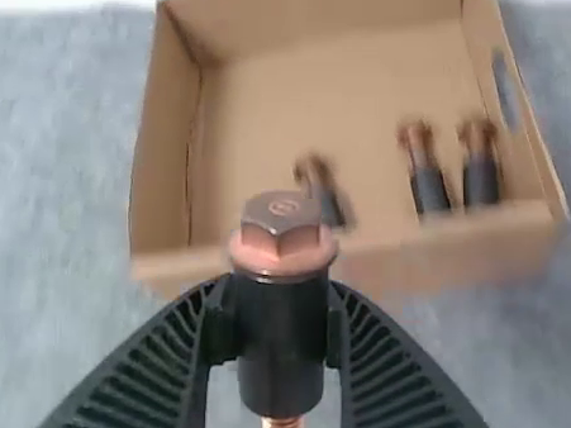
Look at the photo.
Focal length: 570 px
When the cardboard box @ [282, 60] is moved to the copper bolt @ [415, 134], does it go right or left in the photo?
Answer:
right
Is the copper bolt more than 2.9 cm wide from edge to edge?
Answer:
Nope.
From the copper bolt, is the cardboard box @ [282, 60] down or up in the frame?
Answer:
up
